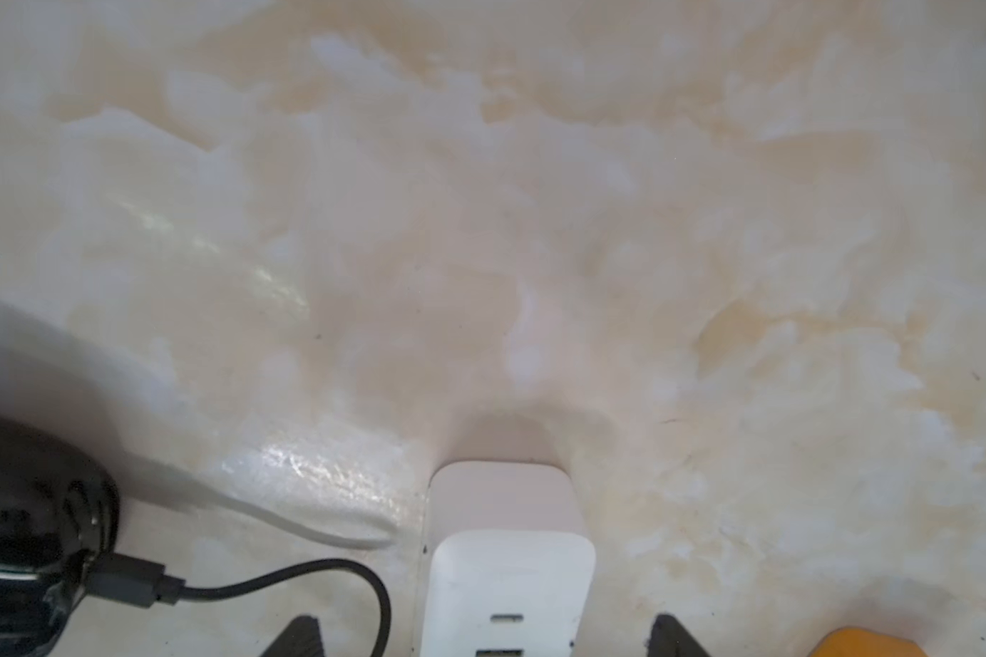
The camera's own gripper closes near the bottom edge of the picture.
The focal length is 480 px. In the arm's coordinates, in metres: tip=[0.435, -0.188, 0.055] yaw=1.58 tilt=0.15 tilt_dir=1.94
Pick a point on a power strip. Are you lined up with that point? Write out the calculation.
Power strip: pixel (512, 586)
Where the gripper would land: (478, 587)
Offset right in the image ≈ 0.008 m
Offset up in the image ≈ -0.001 m
Image right, in the arm's axes = (cos(yaw), sin(yaw)) = (cos(1.58), sin(1.58)) = (-0.009, 1.000)
Image up, in the arm's axes = (-sin(yaw), cos(yaw)) = (-1.000, -0.009)
Move = offset right · image right + offset up · image up = 0.008 · (-0.009, 1.000) + (-0.001) · (-1.000, -0.009) = (0.001, 0.008) m
New position = tip + move = (0.435, -0.188) + (0.001, 0.008) = (0.436, -0.180) m
Length of the move = √(0.001² + 0.008²) = 0.008 m
Lined up (within 0.02 m)? 0.008 < 0.02, so yes
